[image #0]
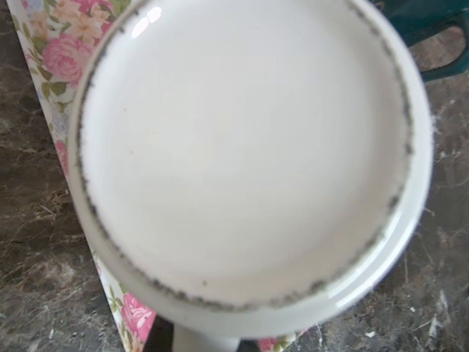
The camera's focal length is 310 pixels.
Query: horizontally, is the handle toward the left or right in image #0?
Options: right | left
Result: right
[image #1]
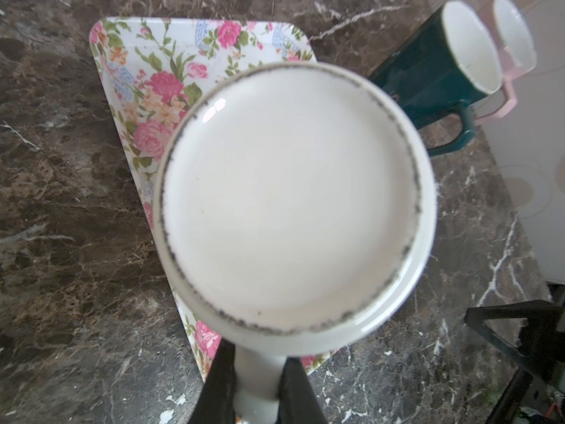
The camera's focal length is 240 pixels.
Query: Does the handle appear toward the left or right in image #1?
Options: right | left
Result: right
